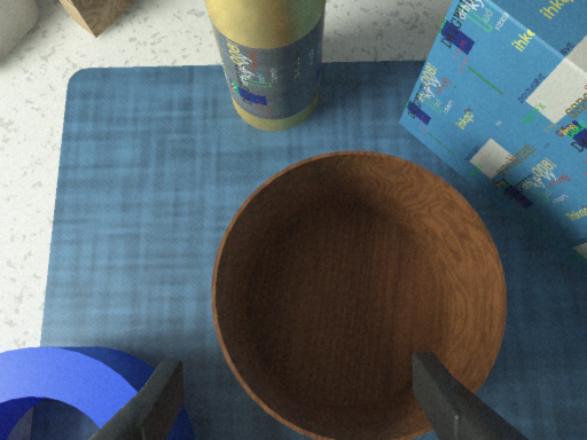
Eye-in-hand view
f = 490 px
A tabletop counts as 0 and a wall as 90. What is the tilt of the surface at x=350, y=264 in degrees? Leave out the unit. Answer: 0
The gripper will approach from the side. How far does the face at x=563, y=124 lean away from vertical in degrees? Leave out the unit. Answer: 0
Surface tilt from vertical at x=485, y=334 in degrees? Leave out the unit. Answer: 2
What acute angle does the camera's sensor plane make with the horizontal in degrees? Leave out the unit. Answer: 14
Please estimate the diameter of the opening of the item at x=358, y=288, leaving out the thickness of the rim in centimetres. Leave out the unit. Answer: 11
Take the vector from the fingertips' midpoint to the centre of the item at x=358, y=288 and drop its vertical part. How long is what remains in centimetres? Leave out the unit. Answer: 4
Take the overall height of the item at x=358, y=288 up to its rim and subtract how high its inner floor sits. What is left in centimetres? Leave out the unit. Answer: 7
